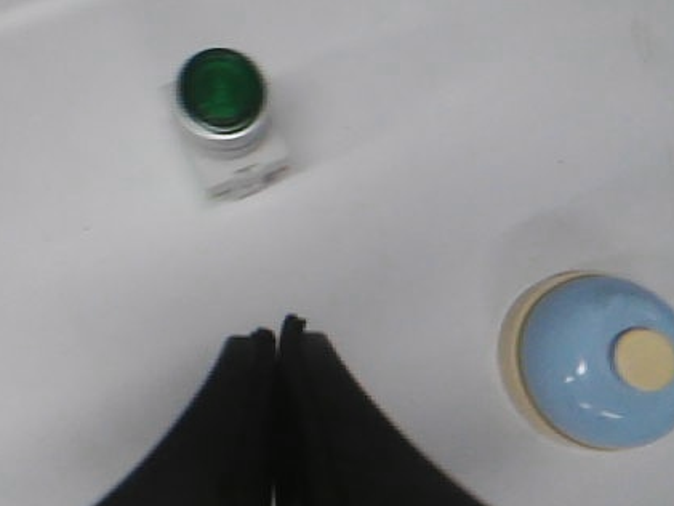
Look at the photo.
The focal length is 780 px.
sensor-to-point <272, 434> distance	11cm
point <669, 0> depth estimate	33cm
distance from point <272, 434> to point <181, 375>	18cm
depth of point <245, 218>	29cm
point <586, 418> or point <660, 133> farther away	point <660, 133>
